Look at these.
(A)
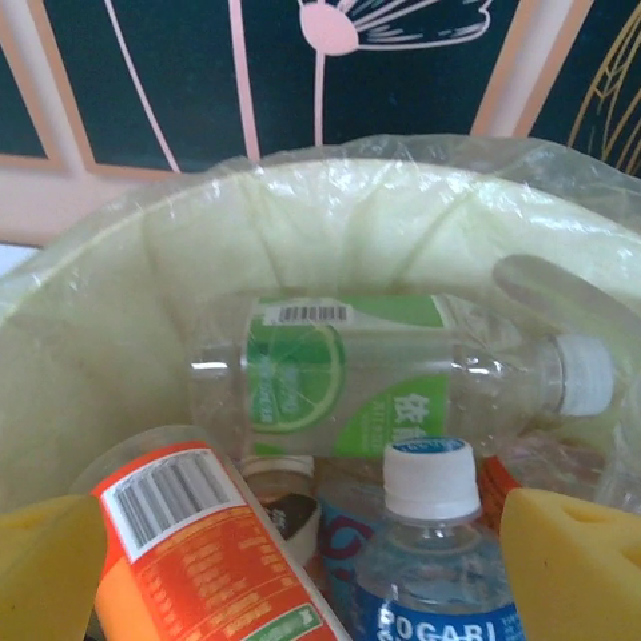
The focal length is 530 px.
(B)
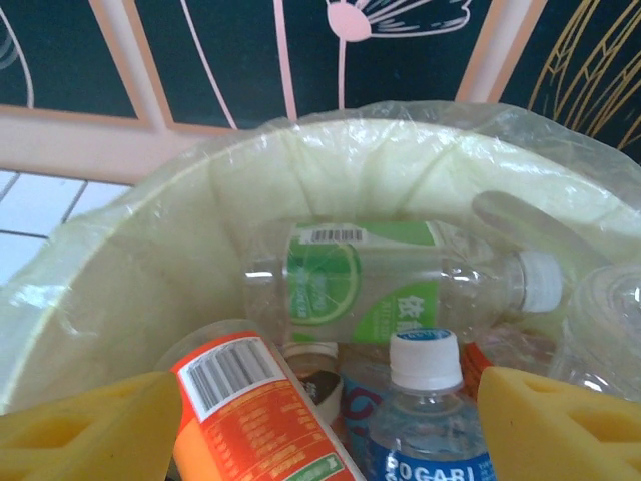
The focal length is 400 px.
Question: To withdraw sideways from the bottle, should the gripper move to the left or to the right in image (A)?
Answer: left

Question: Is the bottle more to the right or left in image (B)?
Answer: right

